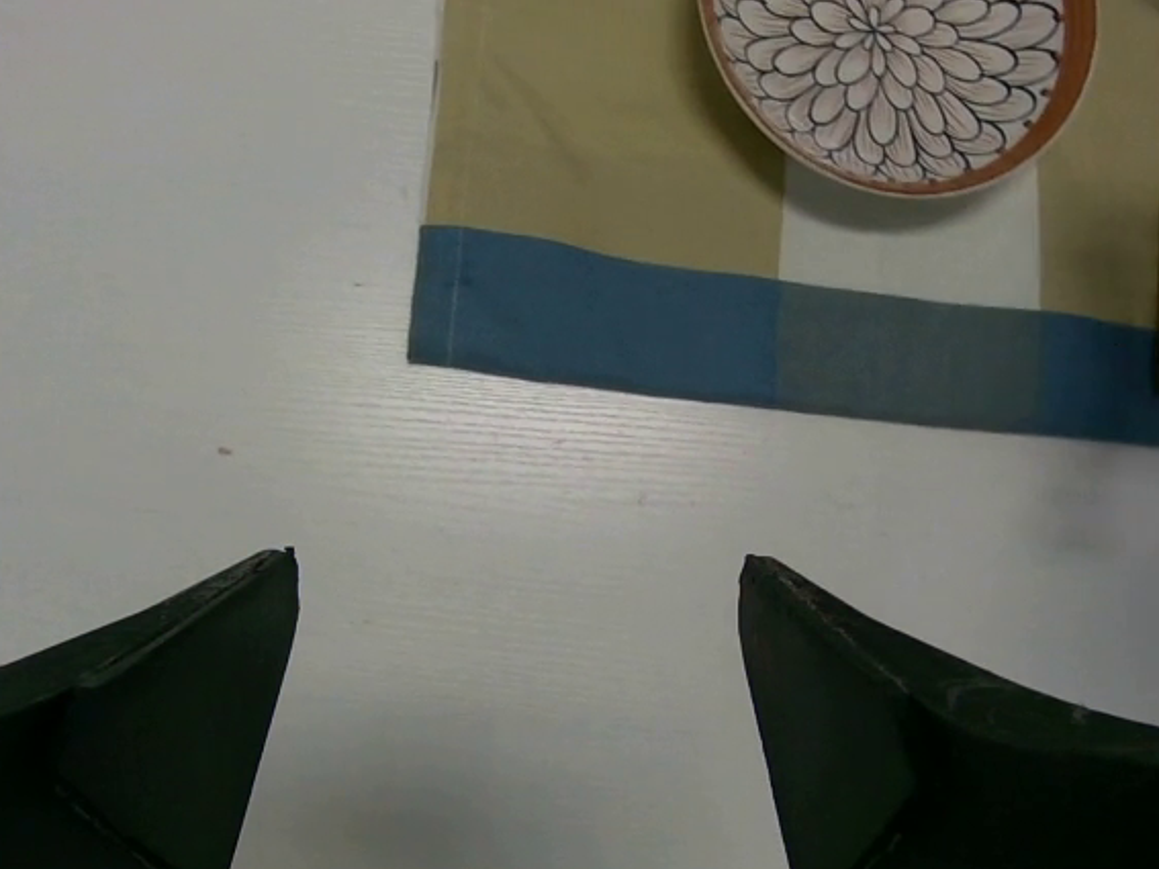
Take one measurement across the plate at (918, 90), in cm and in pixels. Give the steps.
True span: about 18.0 cm
Opposite edges: (730, 89), (1082, 89)
Span in the image = 1082 - 730 = 352 px
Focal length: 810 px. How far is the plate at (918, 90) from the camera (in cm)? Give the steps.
Distance from the camera = focal length * true span / span in the image = 810 * 18.0 / 352 = 41.4 cm
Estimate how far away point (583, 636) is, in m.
0.385
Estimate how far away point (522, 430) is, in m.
0.391
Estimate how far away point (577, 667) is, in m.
0.384
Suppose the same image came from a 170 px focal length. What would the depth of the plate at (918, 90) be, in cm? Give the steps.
Distance from the camera = focal length * true span / span in the image = 170 * 18.0 / 352 = 8.7 cm
